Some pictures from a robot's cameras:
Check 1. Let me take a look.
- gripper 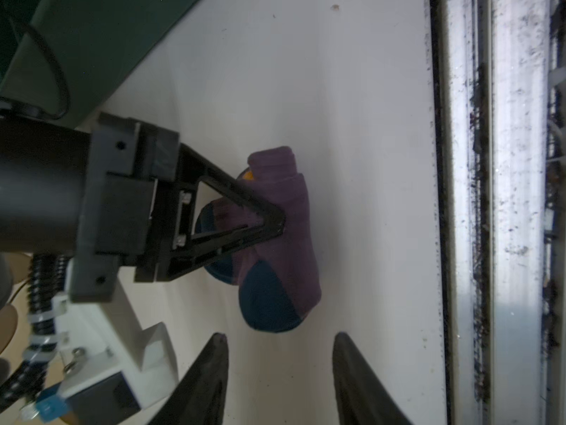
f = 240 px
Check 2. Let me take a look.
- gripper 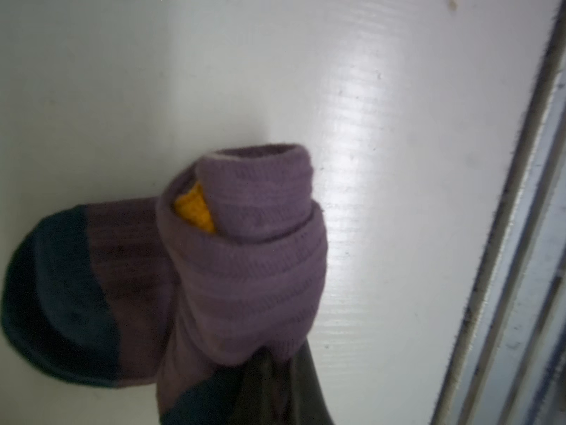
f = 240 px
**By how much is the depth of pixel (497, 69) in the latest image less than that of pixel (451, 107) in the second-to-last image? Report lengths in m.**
0.029 m

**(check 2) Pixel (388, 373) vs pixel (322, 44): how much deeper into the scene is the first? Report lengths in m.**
0.043 m

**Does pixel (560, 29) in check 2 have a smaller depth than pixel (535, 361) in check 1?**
Yes

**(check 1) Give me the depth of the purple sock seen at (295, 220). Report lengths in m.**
0.168 m

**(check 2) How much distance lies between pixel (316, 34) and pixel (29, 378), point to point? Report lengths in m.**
0.187 m

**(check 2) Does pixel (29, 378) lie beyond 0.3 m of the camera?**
No

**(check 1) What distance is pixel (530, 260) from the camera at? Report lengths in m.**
0.129 m

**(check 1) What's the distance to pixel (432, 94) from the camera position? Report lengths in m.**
0.136 m

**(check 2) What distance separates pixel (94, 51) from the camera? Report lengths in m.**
0.083 m

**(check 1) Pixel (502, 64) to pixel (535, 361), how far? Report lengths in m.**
0.154 m

